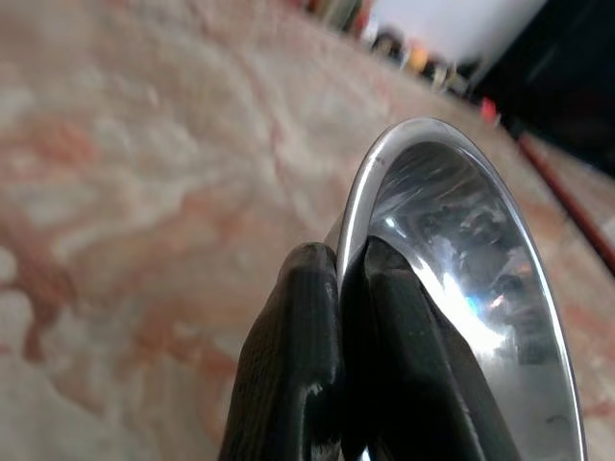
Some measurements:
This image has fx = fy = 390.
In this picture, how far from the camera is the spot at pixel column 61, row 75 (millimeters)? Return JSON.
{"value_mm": 302}
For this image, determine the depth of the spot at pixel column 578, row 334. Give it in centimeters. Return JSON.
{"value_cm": 41.8}
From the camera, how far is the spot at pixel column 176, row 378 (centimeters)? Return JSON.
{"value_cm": 18.8}
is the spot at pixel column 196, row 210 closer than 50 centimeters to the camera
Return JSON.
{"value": true}
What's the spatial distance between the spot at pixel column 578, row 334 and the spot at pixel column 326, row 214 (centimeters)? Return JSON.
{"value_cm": 31.1}
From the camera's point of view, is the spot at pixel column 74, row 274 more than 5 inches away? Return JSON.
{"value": true}
